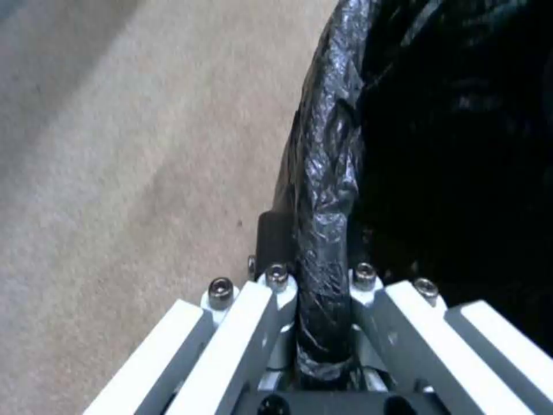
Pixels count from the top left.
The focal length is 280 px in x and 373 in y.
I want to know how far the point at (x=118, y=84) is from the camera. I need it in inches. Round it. 15
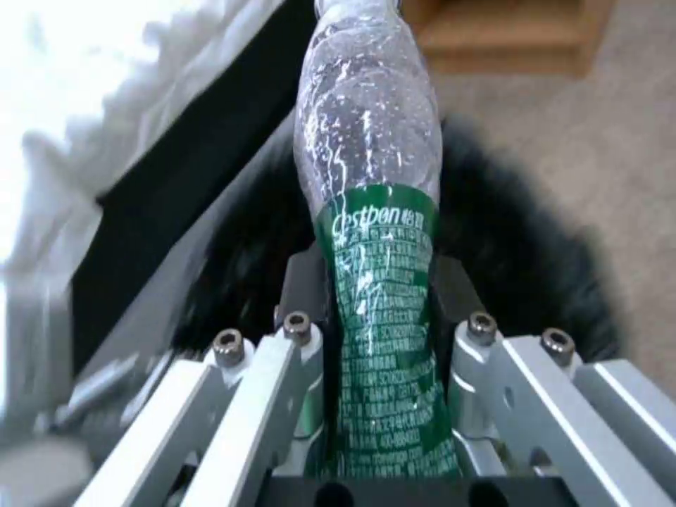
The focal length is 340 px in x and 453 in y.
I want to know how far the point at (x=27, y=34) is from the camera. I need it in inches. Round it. 15
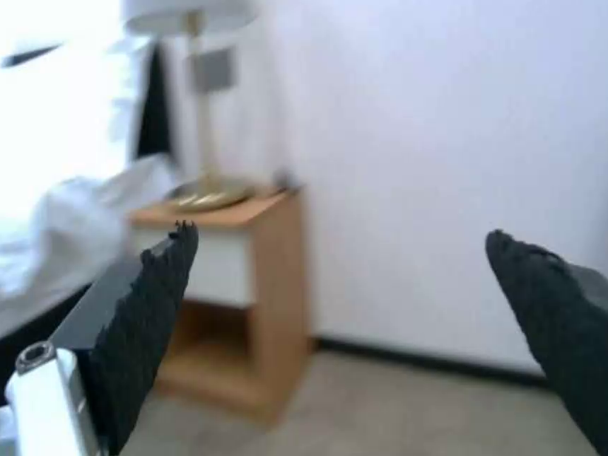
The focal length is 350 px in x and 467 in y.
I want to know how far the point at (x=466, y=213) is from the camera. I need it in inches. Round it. 35
